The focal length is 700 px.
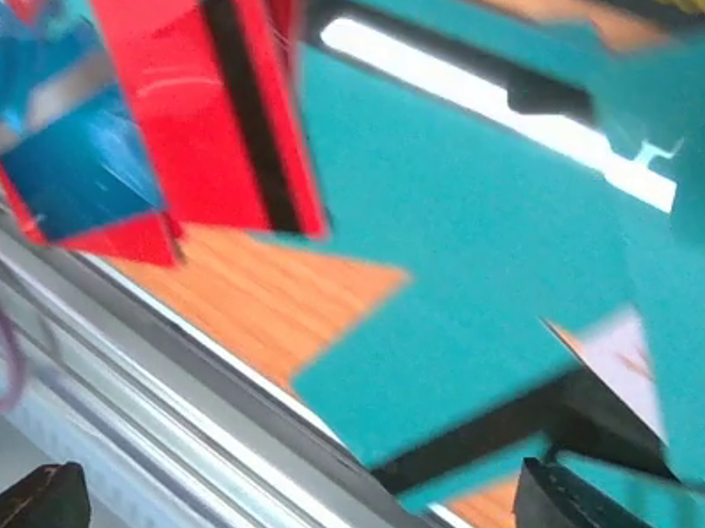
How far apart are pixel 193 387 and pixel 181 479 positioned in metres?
0.061

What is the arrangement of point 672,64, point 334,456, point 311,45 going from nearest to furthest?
point 672,64 → point 311,45 → point 334,456

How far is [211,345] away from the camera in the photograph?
0.223 meters

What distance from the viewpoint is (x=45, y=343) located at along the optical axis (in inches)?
11.41

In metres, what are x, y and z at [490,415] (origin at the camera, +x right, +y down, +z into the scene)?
(0.032, 0.036, 0.166)

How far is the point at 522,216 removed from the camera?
13.3cm

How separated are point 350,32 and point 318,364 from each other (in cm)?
9.6

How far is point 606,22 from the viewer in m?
0.108

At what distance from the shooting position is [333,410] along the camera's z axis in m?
0.201

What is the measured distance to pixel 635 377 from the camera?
5.41 inches

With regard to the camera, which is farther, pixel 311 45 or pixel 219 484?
pixel 219 484

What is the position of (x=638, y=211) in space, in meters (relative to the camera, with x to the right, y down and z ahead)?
(0.048, -0.009, 0.121)

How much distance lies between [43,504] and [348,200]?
9.3cm

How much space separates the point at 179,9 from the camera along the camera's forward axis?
0.150 meters

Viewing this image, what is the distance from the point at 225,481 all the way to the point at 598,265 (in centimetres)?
18.1

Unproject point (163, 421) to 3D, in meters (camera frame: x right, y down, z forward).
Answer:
(-0.073, 0.061, 0.265)

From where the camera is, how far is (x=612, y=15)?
10.7cm

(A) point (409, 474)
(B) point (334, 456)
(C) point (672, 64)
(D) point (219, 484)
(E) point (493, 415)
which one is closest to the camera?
(C) point (672, 64)

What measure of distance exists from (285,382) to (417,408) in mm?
47

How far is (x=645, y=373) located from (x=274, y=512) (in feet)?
0.518

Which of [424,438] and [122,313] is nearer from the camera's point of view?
[424,438]

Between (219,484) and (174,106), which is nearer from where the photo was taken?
(174,106)

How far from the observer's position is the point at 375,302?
0.168 m
